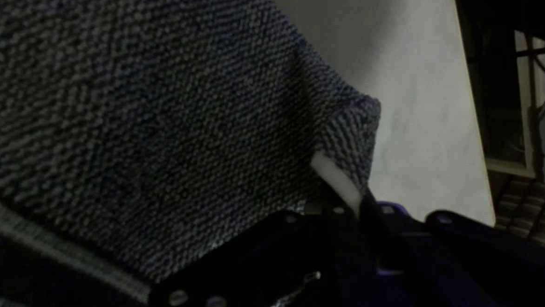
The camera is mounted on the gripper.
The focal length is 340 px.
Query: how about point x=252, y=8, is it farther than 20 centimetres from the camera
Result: No.
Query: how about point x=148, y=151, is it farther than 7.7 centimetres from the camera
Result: Yes.
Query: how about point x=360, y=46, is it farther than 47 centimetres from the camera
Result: No.
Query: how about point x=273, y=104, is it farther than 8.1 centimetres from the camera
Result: Yes.
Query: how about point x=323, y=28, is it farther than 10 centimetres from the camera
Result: Yes.
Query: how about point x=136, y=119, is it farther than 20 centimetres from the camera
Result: No.
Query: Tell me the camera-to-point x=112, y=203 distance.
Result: Approximately 13.2 centimetres.
